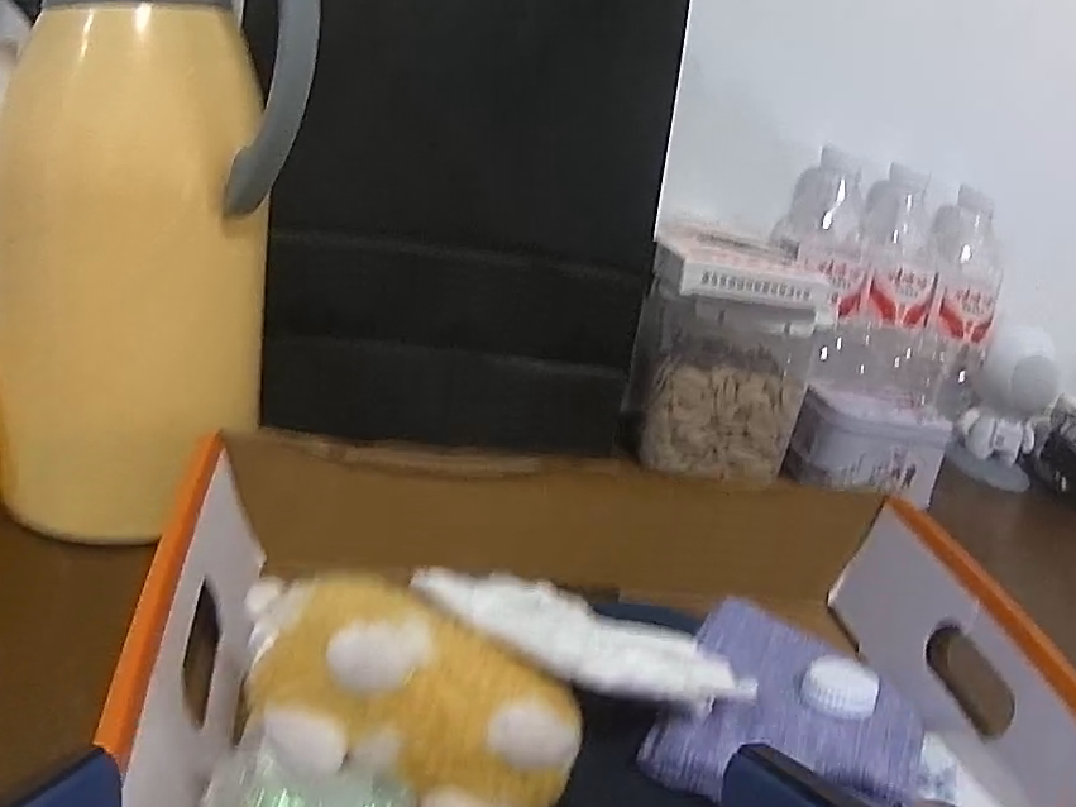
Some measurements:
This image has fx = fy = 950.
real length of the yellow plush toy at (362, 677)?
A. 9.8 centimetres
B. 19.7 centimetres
A
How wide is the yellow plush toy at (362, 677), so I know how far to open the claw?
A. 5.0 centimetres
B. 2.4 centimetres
A
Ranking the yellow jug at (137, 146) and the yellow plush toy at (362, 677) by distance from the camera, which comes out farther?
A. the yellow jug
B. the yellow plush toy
A
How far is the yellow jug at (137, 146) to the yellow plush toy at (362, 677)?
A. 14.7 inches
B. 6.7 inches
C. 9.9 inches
C
